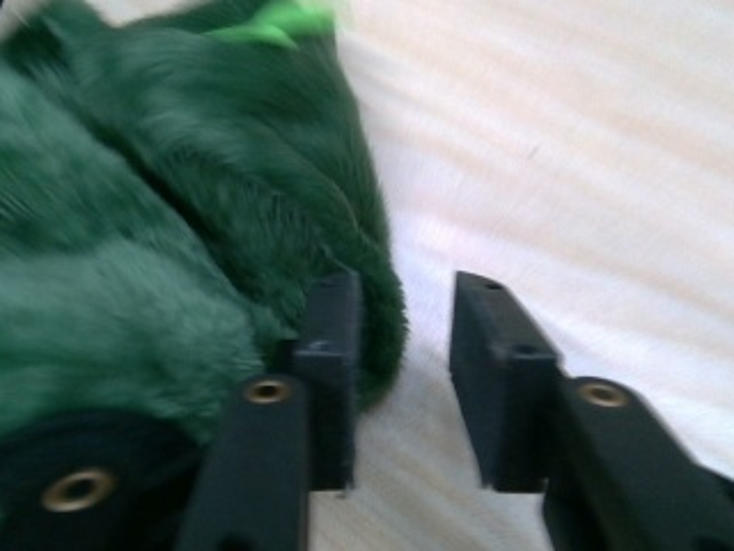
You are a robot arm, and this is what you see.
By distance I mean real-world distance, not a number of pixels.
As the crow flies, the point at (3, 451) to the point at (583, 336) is 124 millimetres.
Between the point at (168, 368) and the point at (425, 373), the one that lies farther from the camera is the point at (425, 373).
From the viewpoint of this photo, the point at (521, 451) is 74 millimetres away.
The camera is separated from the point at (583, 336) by 128 millimetres.
